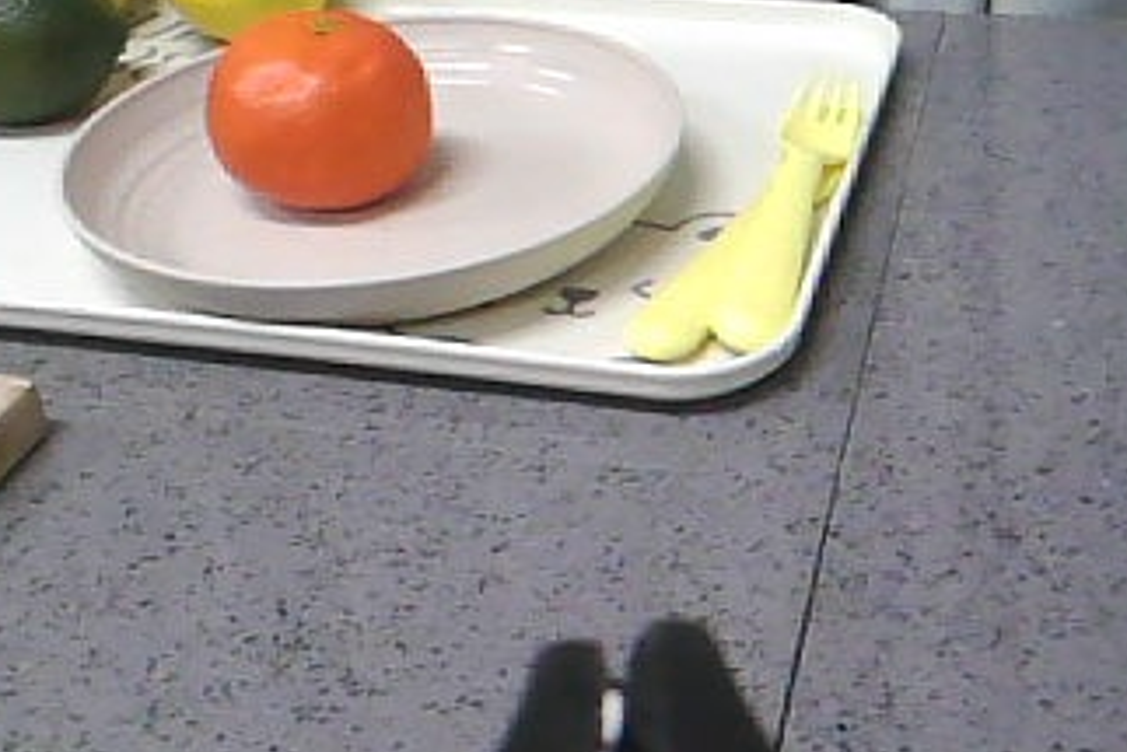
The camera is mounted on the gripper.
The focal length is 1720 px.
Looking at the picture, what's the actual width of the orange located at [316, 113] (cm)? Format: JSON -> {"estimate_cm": 7}
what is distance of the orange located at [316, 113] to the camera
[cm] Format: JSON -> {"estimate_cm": 52}
